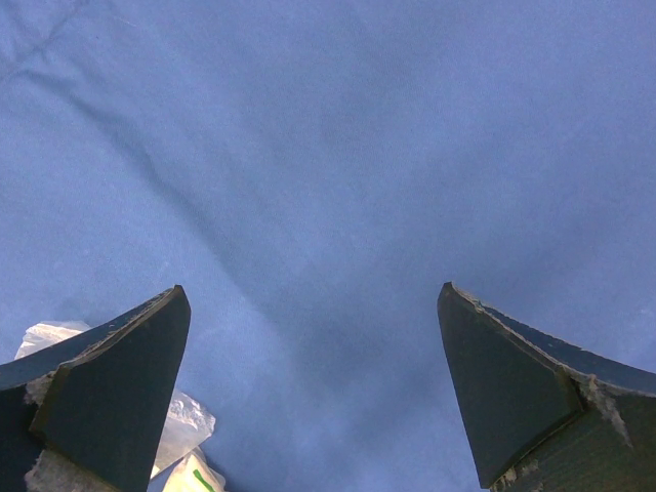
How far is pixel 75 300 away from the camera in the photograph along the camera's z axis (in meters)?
0.22

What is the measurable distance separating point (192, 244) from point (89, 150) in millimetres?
68

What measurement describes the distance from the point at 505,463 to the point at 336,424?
14.3 centimetres

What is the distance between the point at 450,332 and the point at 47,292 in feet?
0.64

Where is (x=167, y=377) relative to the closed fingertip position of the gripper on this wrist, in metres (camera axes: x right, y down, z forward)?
(-0.041, 0.021, -0.023)

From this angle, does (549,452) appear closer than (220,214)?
Yes

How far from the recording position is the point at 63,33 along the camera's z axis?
21.0cm

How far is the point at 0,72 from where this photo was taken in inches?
8.21

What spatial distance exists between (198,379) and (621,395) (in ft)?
0.65

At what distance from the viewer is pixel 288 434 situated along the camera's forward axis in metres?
0.23

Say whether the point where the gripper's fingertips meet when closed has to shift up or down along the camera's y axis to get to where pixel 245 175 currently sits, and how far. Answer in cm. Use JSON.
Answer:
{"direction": "up", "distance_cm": 5.2}

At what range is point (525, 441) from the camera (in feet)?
0.29

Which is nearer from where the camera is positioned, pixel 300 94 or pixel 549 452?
pixel 549 452

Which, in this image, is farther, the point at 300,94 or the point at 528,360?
the point at 300,94

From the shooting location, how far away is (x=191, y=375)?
0.22 metres

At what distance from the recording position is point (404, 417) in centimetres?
23.3

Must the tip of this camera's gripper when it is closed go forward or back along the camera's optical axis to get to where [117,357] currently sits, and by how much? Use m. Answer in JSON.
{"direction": "back", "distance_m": 0.055}

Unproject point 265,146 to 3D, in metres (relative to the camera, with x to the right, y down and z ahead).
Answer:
(-0.031, -0.050, 0.221)

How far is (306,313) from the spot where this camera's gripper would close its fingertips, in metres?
0.08

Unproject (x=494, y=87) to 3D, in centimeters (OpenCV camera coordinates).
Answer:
(8.5, -8.1, 22.9)

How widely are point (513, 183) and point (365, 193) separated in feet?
0.25

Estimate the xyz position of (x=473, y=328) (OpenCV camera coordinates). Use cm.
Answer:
(3.9, 2.2, 11.9)

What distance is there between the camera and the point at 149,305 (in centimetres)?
12.0

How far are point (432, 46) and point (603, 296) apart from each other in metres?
0.16

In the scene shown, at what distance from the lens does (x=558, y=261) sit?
0.23 m

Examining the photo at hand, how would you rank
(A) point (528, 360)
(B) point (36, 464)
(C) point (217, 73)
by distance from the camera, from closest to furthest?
(B) point (36, 464)
(A) point (528, 360)
(C) point (217, 73)

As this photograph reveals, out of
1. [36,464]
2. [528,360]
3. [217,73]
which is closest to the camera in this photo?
[36,464]
